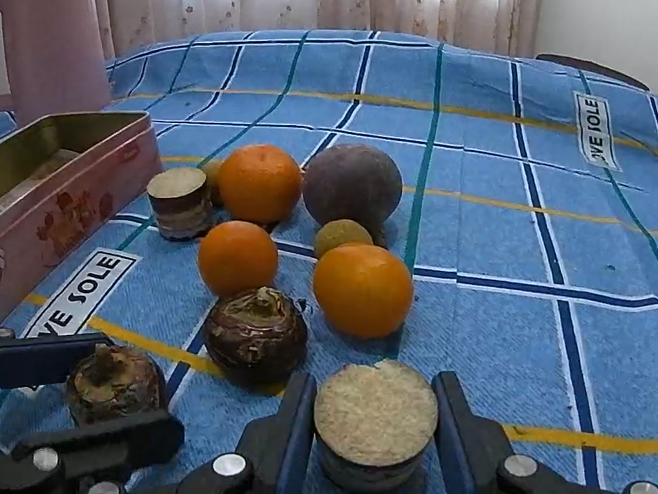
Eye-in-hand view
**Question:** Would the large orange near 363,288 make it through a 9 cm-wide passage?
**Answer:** Yes.

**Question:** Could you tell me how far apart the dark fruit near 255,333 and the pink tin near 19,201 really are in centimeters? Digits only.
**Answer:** 15.7

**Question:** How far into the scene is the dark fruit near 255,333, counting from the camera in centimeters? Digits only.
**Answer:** 14.4

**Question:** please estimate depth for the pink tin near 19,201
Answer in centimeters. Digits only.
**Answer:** 16.6

